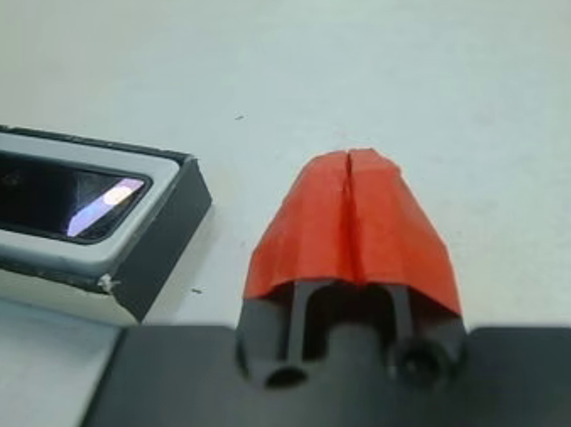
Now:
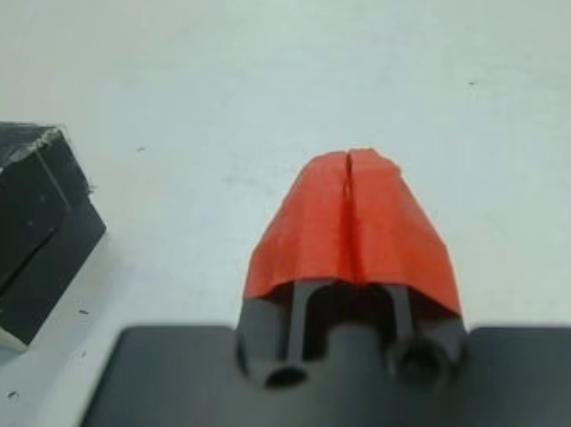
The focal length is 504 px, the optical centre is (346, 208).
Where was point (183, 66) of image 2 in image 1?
[273, 32]
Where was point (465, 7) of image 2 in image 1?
out of view
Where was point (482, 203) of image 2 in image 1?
out of view
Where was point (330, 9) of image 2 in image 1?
out of view
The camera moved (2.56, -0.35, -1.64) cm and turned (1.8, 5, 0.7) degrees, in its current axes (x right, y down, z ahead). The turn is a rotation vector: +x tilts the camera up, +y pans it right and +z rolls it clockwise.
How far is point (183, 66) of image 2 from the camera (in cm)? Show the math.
In image 1: (273, 32)
Lens distortion: small
Corrected for the turn = (273, 32) rotated by (-1.8, -5, -0.7) degrees = (226, 48)
Parallax in x = 226 - 183 = 43 px
Pixels from centre = 226 - 346 = -120 px
Depth = (focal length · move right - pixels from centre · move ahead) / parallax = (504 · 2.56 - (-120) · (-1.64)) / 43 = (1290.24 - 196.8) / 43 = 1093.44 / 43 = 25.4 cm
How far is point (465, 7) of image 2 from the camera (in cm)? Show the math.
In image 1: out of view, so can't triangulate
Depth by eye ≈ 28.5 cm
